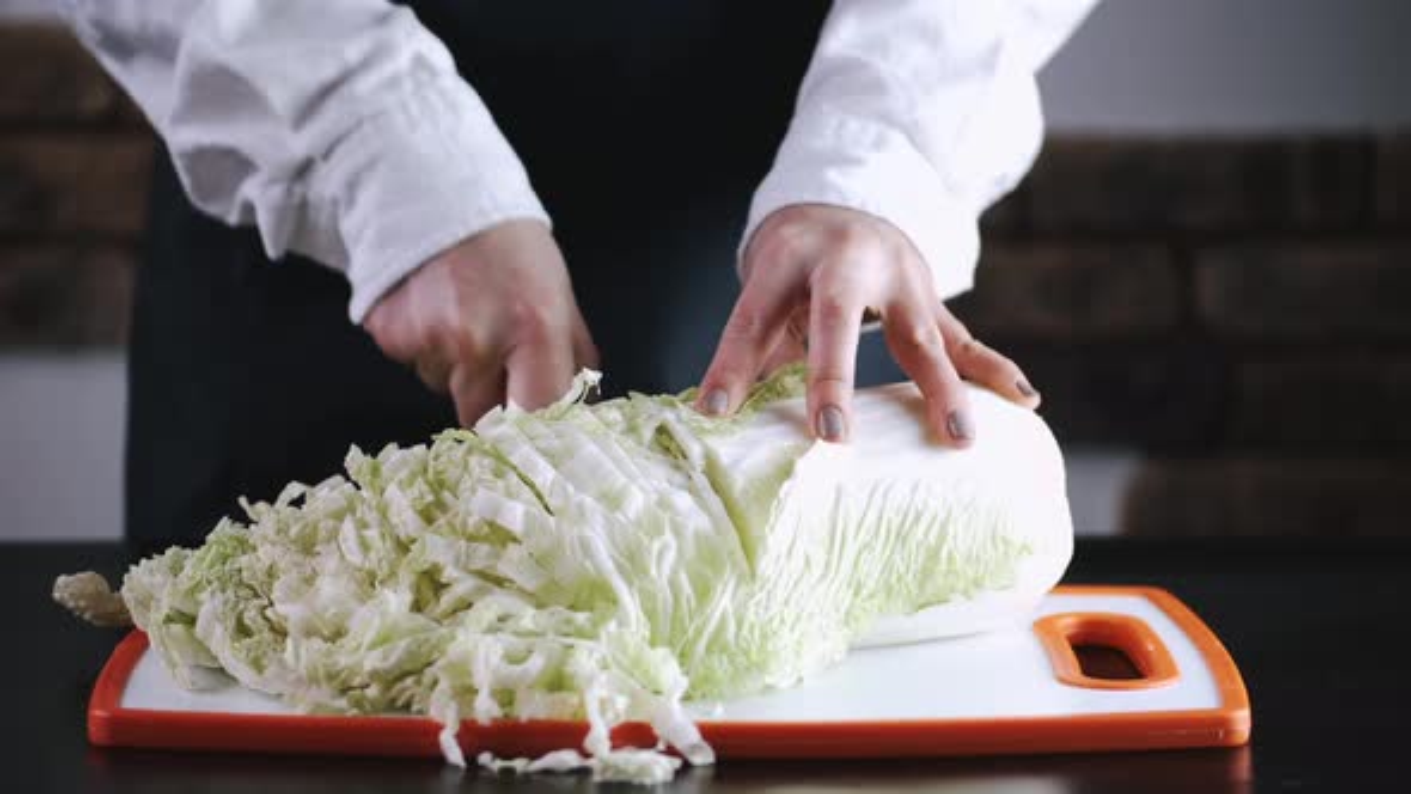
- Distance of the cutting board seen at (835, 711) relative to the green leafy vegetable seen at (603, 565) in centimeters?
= 8.9
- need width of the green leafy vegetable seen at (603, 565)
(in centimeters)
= 13.5
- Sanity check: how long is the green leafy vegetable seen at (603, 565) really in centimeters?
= 31.1
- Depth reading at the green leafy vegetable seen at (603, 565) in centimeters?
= 94.1
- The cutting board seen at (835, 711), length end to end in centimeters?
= 37.6
